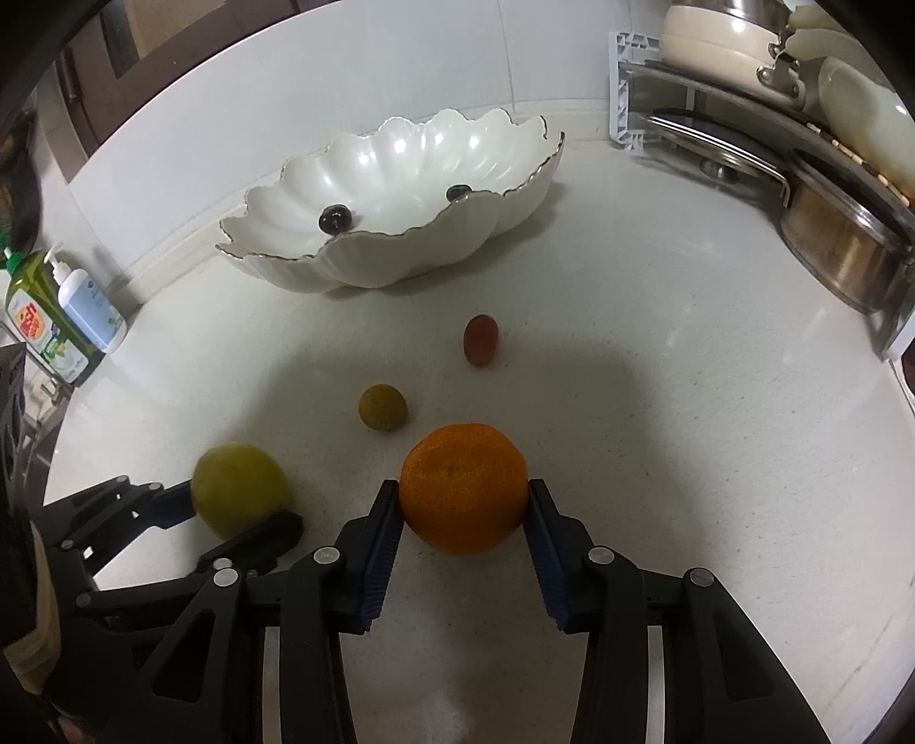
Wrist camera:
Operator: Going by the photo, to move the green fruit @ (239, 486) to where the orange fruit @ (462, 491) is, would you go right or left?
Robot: right
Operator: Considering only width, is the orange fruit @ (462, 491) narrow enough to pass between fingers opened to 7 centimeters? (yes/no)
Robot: yes
